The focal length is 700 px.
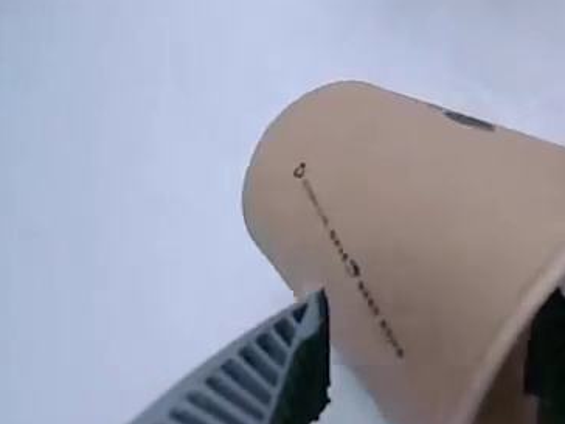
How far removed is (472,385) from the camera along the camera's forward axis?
9.8 centimetres

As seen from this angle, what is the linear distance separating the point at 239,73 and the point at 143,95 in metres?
0.05

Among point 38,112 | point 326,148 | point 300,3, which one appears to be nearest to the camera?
point 326,148

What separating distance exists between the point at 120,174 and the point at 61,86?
6.3 cm

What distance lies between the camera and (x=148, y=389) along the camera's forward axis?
265 mm

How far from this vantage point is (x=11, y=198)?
0.34 meters

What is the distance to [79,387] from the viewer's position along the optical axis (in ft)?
0.97

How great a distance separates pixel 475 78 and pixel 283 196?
2.56 inches

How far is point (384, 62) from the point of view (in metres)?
0.20

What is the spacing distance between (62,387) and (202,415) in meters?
0.22

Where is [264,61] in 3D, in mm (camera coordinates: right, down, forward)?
(-6, -50, 233)

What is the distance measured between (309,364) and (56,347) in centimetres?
21.6

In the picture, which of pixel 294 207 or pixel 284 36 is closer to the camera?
pixel 294 207

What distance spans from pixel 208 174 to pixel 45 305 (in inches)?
4.50

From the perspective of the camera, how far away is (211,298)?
0.802 feet

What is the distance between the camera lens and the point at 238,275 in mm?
236

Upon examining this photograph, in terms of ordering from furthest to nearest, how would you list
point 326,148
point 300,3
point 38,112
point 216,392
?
point 38,112 > point 300,3 > point 326,148 > point 216,392

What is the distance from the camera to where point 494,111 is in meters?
0.18

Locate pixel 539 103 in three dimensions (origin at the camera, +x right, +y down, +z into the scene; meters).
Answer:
(0.063, -0.027, 0.168)

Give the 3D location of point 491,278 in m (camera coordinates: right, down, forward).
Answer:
(0.030, 0.010, 0.100)

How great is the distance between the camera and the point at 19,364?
329 mm

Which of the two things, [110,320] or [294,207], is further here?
[110,320]
